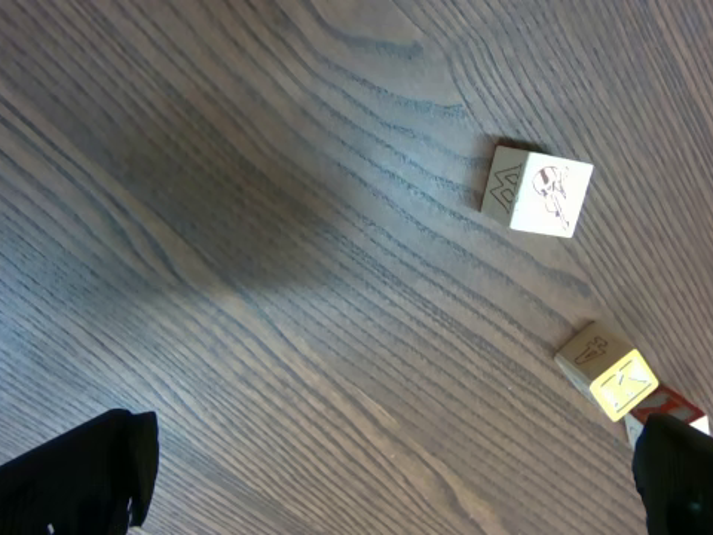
Nudging the yellow-faced cube seen at (602, 363) so it sits further from the image's vertical centre line means moving it which way, right or left?
A: left
B: right

B: right

If the yellow-faced cube seen at (602, 363) were pushed a little toward the left edge of the frame, would it get farther from the centre?
A: no
B: yes

A: no

